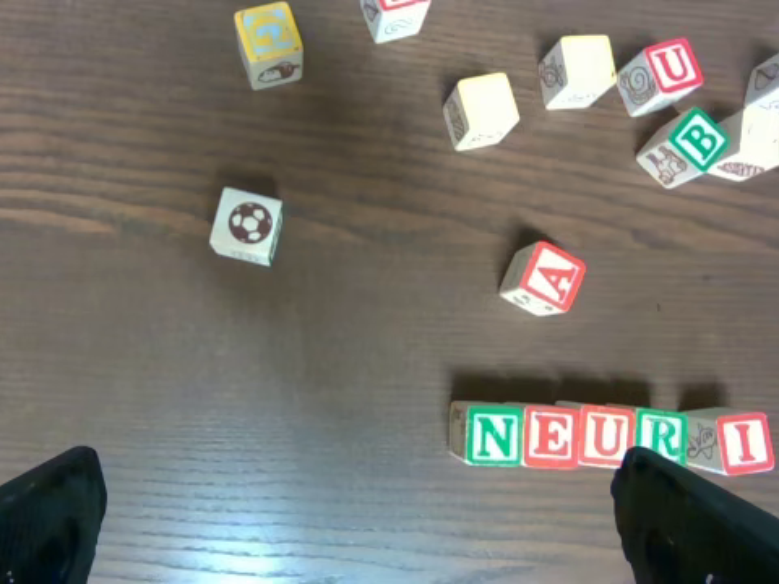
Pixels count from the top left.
A hand reaching in from which edge of the photo is less likely to knock the block at pixel 265,25, left or right?
right

In a top-to-bottom list of what's in the photo, would the red-faced cube at pixel 542,278 be placed after the block at pixel 265,25?
yes

From the camera's view, which side of the block at pixel 265,25 should you push, left or right, to slide it toward the red-faced cube at pixel 542,278?
left

